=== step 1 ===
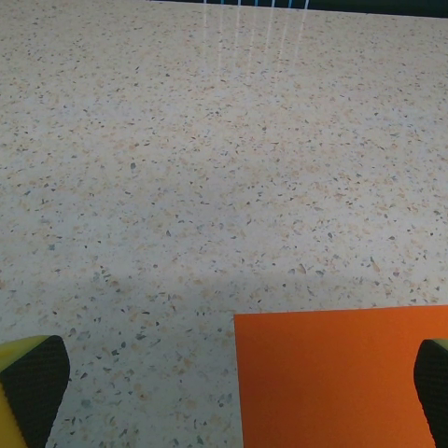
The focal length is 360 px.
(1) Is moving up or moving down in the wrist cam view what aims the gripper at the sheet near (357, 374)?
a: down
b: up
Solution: a: down
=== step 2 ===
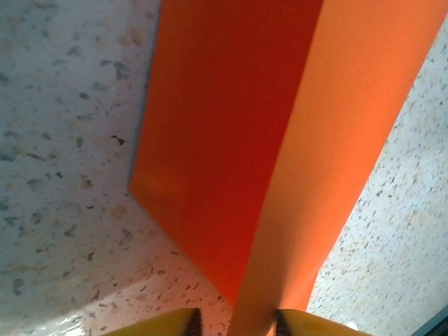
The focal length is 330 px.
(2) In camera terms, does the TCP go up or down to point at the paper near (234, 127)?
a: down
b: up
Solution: b: up
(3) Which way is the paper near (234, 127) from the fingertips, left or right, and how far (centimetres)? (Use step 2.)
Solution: Left by 0.1 centimeters.
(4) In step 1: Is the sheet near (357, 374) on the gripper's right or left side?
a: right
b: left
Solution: a: right
